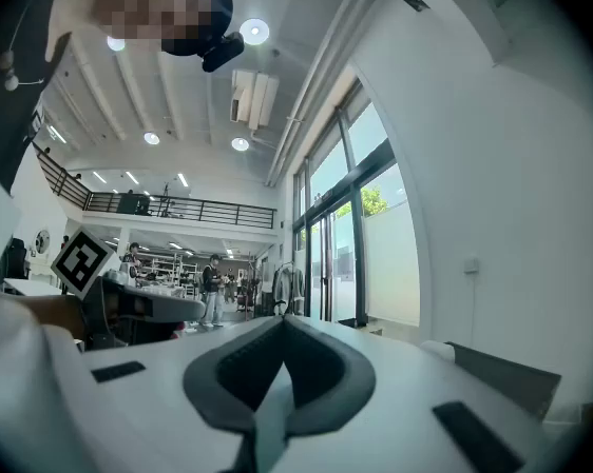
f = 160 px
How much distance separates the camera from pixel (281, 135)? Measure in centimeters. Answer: 426
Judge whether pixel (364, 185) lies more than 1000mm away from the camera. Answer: yes
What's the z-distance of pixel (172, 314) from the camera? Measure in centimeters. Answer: 13
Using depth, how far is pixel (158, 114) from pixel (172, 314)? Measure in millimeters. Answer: 6028
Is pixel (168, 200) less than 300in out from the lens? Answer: yes
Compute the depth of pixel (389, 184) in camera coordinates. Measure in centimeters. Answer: 171
